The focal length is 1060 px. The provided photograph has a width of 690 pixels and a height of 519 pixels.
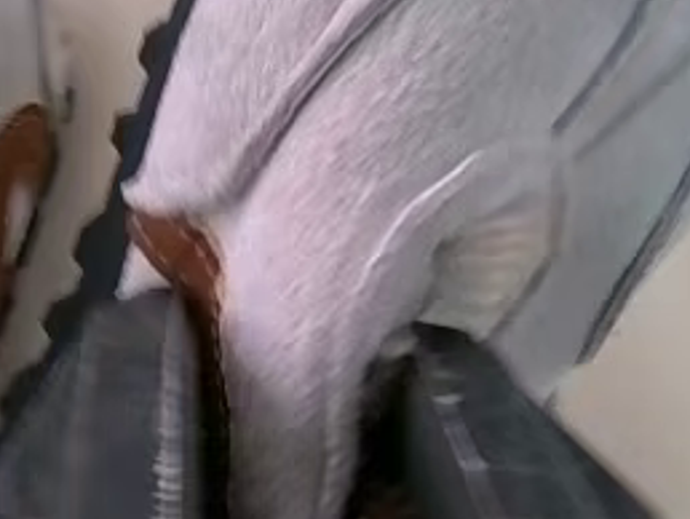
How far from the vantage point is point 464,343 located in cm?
8.8

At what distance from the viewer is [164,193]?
8.6cm

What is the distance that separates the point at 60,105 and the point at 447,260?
92 mm

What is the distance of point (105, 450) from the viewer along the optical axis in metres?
0.07

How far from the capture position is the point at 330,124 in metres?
0.08

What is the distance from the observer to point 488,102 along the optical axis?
84mm

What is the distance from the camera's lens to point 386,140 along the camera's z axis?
0.268ft

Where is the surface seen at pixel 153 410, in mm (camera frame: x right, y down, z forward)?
(-13, 11, 72)

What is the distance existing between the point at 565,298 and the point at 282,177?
0.03 metres

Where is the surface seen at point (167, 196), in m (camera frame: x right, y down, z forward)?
(-0.015, -0.005, 0.086)

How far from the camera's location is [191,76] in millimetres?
84

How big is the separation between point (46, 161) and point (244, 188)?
8.2 centimetres

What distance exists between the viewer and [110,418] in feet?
0.23

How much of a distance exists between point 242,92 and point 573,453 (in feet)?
0.12

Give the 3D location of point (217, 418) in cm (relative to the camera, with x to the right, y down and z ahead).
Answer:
(-1.0, 1.3, 8.3)

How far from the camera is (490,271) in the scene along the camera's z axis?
92 millimetres

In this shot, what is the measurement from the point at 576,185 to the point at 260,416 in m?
0.03

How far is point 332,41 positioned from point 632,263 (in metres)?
0.04
